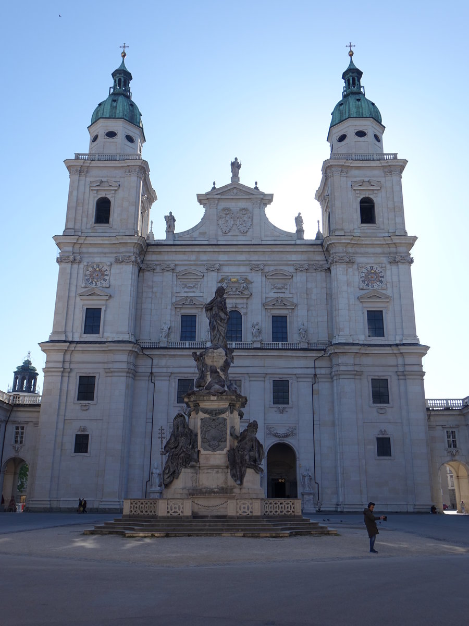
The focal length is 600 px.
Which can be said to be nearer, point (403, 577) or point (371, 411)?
point (403, 577)

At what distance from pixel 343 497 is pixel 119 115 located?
32.4m

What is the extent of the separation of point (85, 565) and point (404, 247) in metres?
34.7

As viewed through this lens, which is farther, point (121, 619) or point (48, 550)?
point (48, 550)

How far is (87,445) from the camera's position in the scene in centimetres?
3809

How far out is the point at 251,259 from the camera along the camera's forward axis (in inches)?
1689

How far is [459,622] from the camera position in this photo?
23.9ft

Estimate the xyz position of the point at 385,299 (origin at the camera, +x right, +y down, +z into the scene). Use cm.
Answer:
(1031, -94, 4056)

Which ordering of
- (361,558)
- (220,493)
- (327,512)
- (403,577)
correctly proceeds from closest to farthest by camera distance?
(403,577) < (361,558) < (220,493) < (327,512)

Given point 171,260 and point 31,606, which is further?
point 171,260

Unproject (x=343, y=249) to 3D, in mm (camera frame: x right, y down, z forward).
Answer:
(7541, -4431, 41344)

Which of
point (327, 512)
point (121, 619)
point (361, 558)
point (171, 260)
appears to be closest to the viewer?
point (121, 619)

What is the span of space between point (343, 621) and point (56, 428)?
33550 mm

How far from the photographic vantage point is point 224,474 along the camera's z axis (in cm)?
2012

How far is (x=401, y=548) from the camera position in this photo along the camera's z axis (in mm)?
15500

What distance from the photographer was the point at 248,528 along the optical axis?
18031 mm

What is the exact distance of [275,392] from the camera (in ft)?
131

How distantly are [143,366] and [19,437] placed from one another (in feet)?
35.7

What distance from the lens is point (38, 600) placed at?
8.23 metres

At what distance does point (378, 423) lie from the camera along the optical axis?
38.3 meters

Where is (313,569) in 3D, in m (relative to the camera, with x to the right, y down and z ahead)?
(1.49, 4.82, 11.18)

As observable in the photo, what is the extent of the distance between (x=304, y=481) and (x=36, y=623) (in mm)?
31717

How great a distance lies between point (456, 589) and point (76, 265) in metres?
36.4
